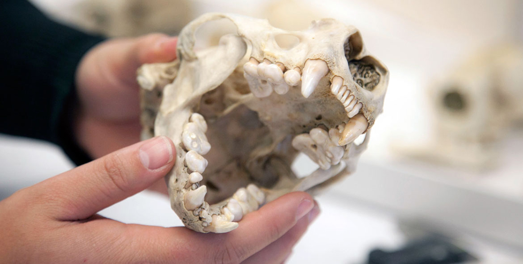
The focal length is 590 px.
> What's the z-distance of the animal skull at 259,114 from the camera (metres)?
Its depth is about 0.282 m.
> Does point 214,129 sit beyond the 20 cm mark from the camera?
Yes.
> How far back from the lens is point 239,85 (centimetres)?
29.0 cm, roughly.
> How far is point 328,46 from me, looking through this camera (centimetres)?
It's roughly 23.4 cm from the lens.
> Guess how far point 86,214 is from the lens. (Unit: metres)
I'd say 0.245 m.
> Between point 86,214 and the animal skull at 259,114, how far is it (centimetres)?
About 9.1 cm.
